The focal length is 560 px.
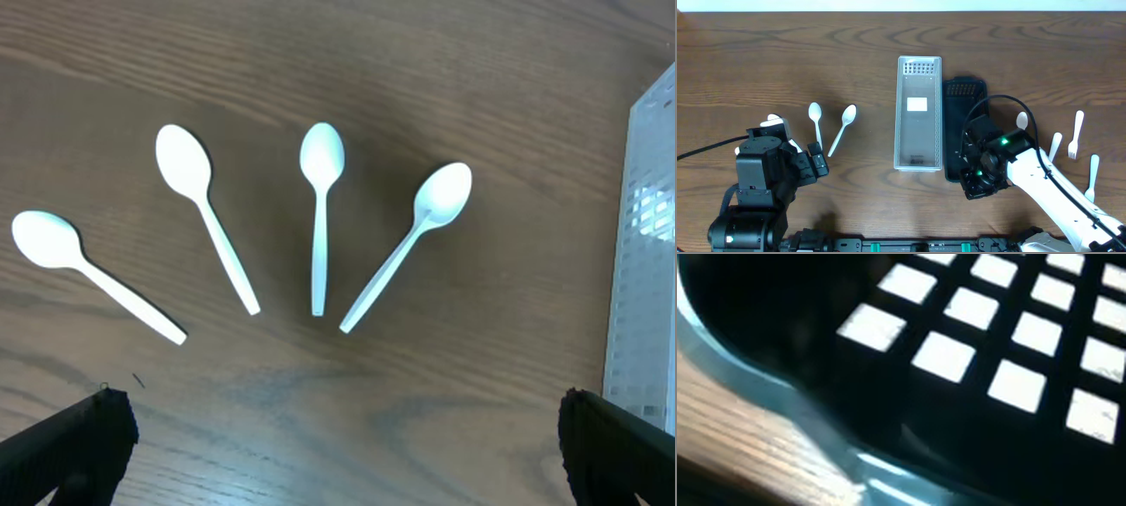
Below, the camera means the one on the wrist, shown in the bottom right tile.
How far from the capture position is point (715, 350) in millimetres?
76

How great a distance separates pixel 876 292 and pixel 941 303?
0.44 inches

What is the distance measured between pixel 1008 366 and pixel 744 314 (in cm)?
3.9

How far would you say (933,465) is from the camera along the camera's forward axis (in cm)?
6.8

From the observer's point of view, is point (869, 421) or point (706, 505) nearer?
point (869, 421)

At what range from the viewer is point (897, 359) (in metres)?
0.082

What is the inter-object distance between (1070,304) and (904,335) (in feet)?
0.118

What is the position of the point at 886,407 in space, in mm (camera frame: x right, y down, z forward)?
(-2, 4, 75)

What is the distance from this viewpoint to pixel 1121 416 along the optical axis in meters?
0.082

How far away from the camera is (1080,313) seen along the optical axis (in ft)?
0.331

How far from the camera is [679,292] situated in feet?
0.240

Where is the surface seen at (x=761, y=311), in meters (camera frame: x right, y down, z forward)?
(-0.020, -0.010, 0.082)

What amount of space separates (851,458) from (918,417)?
0.035 feet

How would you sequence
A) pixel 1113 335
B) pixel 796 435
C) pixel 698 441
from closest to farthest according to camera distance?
pixel 1113 335 → pixel 796 435 → pixel 698 441

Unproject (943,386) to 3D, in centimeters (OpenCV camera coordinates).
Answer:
(0.6, 0.1, 8.0)

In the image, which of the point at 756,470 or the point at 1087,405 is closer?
the point at 1087,405

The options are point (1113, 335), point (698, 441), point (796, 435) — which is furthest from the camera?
point (698, 441)

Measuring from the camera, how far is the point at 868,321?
0.288 feet

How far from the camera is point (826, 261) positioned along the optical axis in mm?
94

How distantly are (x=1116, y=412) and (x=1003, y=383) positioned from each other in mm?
18

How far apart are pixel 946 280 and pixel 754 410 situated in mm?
131

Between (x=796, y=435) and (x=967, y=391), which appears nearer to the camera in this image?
(x=967, y=391)

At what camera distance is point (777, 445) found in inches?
8.57
